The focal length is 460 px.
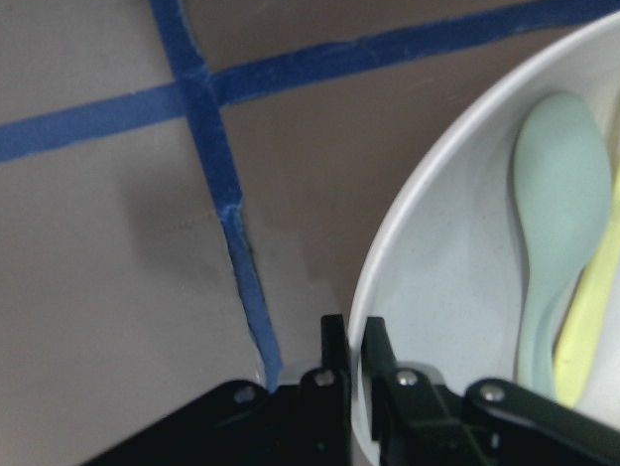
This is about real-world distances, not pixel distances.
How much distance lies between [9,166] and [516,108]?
15.1 cm

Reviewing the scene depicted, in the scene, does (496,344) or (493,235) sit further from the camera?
(496,344)

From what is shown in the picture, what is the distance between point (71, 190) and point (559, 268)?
16.5cm

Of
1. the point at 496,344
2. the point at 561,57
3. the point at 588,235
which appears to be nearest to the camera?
the point at 561,57

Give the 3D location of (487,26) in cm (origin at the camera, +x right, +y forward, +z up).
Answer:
(5.6, 14.5, 6.6)

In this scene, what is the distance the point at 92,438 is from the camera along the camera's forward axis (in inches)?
7.49

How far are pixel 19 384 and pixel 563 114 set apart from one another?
8.18 inches

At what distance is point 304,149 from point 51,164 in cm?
7.7

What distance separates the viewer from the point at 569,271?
6.46 inches

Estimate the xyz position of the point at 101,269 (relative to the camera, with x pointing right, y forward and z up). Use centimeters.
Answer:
(-7.0, 15.8, -1.2)

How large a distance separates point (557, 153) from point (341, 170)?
0.07m

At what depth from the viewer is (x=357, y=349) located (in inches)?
5.42

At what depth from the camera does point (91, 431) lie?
0.19 metres

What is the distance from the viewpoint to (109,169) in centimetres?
14.4

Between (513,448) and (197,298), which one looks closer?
(513,448)

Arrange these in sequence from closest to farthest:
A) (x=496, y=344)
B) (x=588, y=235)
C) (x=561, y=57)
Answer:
1. (x=561, y=57)
2. (x=588, y=235)
3. (x=496, y=344)

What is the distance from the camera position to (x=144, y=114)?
139mm

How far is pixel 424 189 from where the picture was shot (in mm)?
132

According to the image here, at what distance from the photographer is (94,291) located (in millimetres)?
161

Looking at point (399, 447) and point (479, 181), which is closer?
point (399, 447)

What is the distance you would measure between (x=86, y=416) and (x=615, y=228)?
0.21 m

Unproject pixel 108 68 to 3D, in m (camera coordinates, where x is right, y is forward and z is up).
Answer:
(-0.057, 0.131, 0.046)

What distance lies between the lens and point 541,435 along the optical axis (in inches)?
3.55
